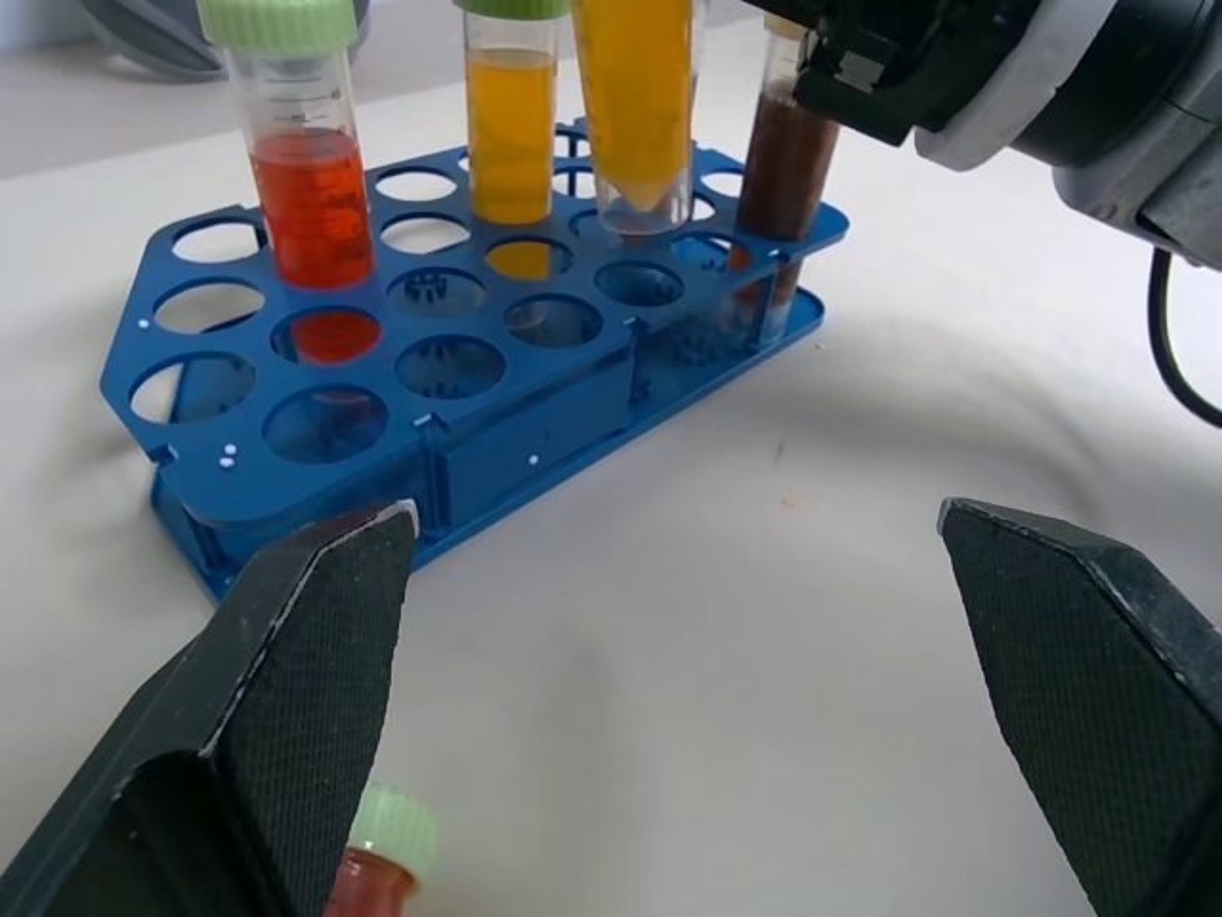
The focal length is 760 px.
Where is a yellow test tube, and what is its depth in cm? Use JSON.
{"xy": [638, 46], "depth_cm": 18.6}
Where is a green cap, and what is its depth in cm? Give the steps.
Pixel: (316, 29)
Endpoints: (203, 27), (356, 27)
Apparent span = 356 - 203 = 153 px
Actual span: about 3.5 cm
Depth = focal length * actual span / apparent span = 760 * 3.5 / 153 = 17.4 cm
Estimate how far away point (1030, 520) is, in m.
0.088
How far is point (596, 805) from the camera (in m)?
0.159
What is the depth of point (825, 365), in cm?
28.8
